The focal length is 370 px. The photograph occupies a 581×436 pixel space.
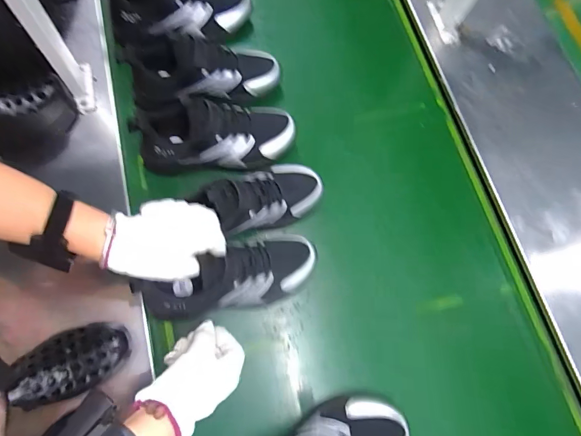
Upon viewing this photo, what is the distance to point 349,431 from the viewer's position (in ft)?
1.584

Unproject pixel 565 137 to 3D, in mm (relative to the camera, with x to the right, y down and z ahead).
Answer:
(472, -140, 696)

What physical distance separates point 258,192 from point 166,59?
0.254 meters

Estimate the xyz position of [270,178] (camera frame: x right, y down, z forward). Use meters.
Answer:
(-0.032, -0.059, 0.558)

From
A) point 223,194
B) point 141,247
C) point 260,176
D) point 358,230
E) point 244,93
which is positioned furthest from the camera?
point 358,230

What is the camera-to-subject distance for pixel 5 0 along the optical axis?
1.294 ft

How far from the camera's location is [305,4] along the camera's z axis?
724 mm

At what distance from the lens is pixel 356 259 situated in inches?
28.08

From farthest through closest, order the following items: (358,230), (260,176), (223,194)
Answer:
(358,230), (260,176), (223,194)

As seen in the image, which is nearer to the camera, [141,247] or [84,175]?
[141,247]

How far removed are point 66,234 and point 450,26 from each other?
2.408 ft

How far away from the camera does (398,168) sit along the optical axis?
2.198 feet

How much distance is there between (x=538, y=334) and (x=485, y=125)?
1.154 ft

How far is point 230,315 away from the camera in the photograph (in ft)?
1.834

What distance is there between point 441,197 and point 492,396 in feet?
1.057

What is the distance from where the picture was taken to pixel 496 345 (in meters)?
0.636

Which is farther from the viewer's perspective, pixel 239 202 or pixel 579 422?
pixel 579 422

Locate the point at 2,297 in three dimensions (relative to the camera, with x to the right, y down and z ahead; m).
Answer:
(-0.443, 0.122, 0.530)

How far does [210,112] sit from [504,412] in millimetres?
637

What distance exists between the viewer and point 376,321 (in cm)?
70.2

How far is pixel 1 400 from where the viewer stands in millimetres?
384

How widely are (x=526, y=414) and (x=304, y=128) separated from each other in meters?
0.567
